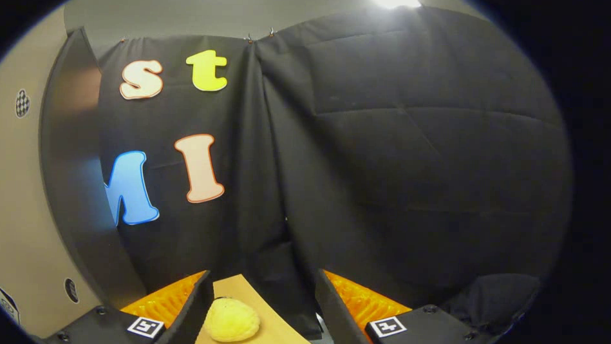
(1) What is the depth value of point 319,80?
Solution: 772 mm
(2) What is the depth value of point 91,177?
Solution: 280 mm
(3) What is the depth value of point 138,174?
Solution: 558 mm
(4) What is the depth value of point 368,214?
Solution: 681 mm
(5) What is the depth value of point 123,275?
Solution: 312 mm
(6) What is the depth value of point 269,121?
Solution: 906 mm
